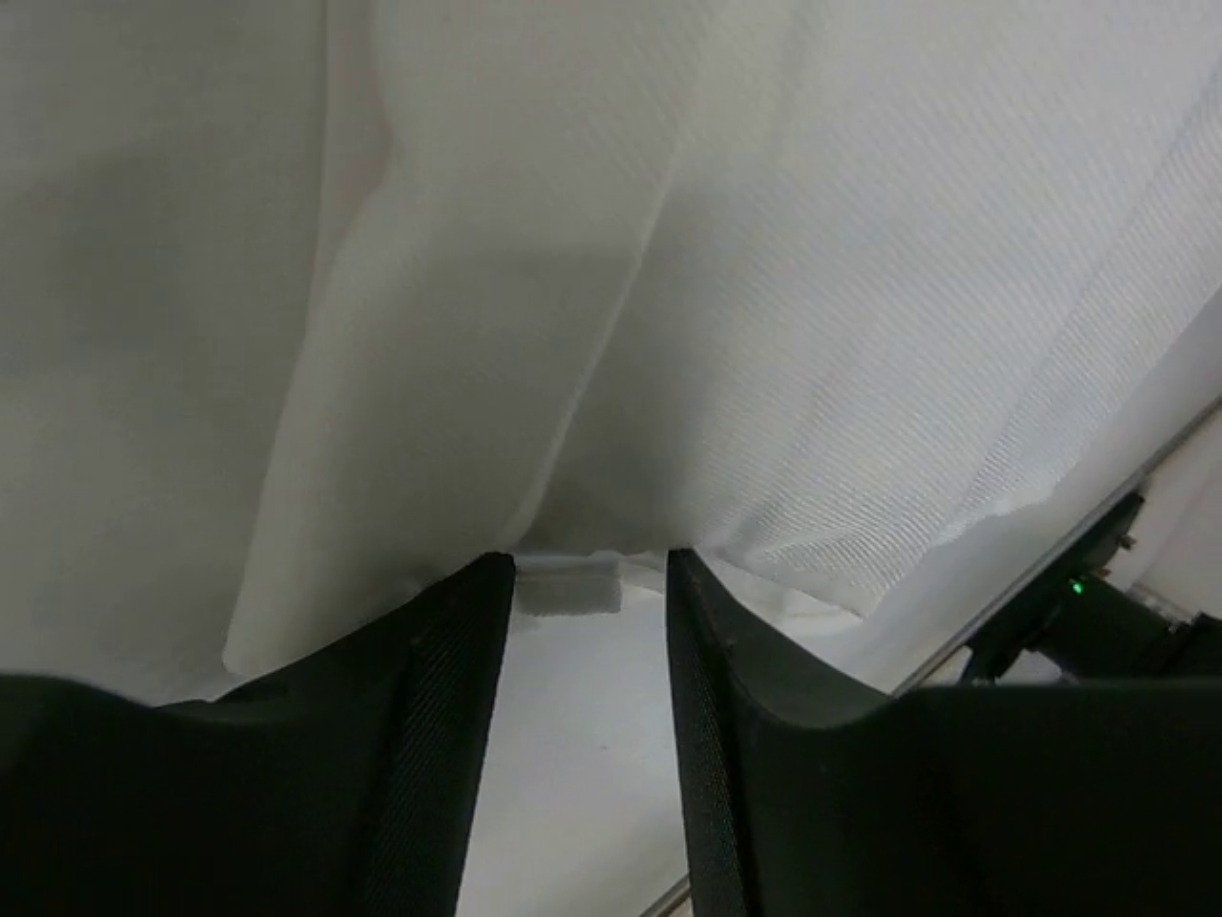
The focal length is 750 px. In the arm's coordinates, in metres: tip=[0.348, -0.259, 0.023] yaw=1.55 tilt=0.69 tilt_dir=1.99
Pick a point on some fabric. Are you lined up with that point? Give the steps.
Fabric: at (783, 287)
Spot straight below the gripper: (566, 536)
Gap right in the picture ≈ 0.042 m
Gap up in the picture ≈ 0.047 m
Picture right, in the arm's axes = (cos(yaw), sin(yaw)) = (cos(1.55), sin(1.55)) = (0.021, 1.000)
Picture up, in the arm's axes = (-sin(yaw), cos(yaw)) = (-1.000, 0.021)
Move = gap right * picture right + gap up * picture up = 0.042 * (0.021, 1.000) + 0.047 * (-1.000, 0.021) = (-0.046, 0.043) m
New position = tip + move = (0.348, -0.259) + (-0.046, 0.043) = (0.302, -0.216) m
Length of the move = sqrt((-0.046)^2 + 0.043^2) = 0.063 m
Lined up (within 0.02 m)? 0.063 >= 0.02, so no
